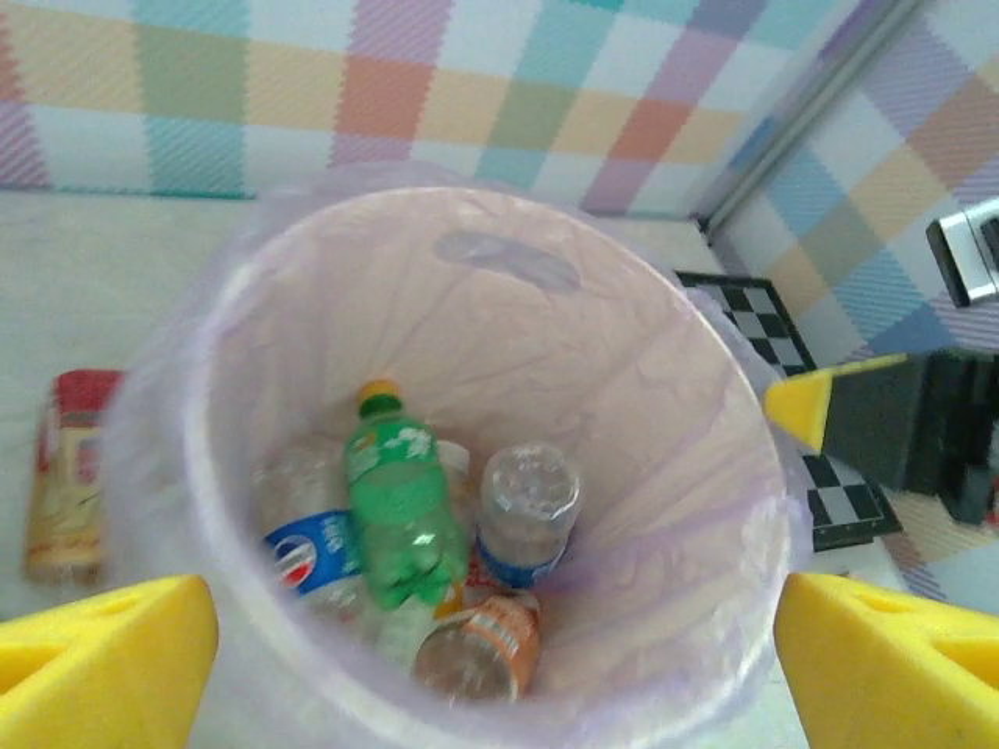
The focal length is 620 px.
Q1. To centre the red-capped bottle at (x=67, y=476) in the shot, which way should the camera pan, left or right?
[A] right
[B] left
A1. B

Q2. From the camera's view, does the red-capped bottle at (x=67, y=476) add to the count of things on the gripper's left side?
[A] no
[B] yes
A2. B

